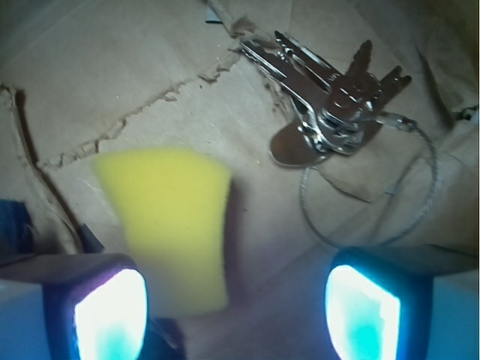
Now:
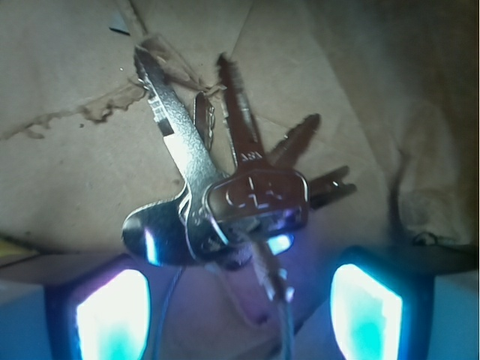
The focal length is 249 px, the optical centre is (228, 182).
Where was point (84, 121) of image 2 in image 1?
[202, 83]
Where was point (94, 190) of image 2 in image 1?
[218, 127]
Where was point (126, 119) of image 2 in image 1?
[230, 77]
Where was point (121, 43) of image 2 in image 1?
[215, 29]
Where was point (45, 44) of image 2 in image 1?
[162, 39]
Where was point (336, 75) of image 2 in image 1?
[364, 19]
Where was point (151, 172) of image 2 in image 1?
[254, 108]
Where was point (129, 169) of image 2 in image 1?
[239, 109]
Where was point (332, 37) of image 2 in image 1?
out of view
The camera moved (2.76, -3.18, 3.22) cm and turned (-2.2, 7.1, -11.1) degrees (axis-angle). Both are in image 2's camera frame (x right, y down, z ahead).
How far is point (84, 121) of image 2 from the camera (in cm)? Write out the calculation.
Same point in image 1: (202, 83)
Lens distortion: too large to triangulate
Depth by eye ≈ 7.2 cm
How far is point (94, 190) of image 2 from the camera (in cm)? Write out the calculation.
Same point in image 1: (218, 127)
Lens distortion: small
Without the rotation = (218, 127) rotated by (2.2, -7.1, 11.1) degrees = (199, 112)
Disparity in x = 199 − 94 = 105 px
Pixels from centre = 199 − 228 = -29 px
Depth = (focal length × move right − pixels from centre × move ahead) ÷ disparity = (249 × 2.76 − (-29) × 3.22) ÷ 105 = (687.24 − (-93.38)) ÷ 105 = 780.62 ÷ 105 = 7.4 cm
